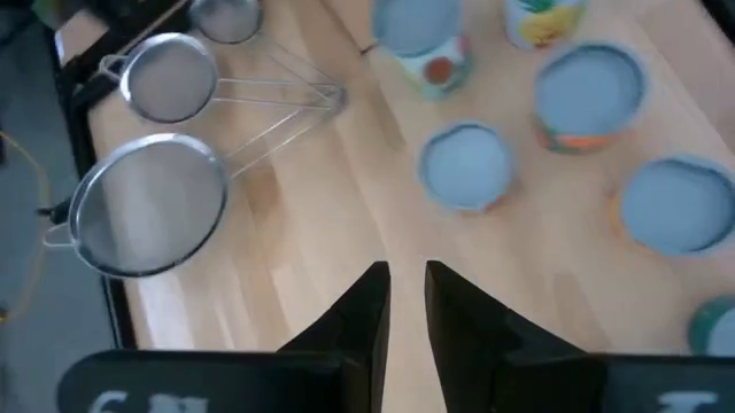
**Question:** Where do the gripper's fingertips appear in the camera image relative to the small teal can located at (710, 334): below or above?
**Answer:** In the camera image, the gripper's fingertips are above the small teal can located at (710, 334).

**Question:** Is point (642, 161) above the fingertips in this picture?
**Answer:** Yes.

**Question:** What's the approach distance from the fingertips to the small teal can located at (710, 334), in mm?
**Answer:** Close to 90 millimetres.

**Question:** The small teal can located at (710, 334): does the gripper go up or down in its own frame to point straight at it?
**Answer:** Shift down.

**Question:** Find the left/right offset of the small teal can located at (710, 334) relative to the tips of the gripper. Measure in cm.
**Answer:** That's 19.7 centimetres to the right.

